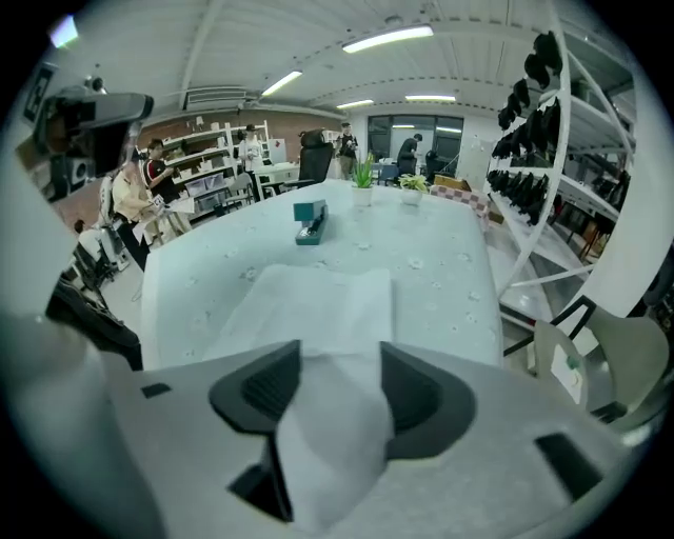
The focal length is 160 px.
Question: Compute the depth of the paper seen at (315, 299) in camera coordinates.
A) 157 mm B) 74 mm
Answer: A

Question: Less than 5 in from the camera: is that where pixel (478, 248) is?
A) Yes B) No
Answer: B

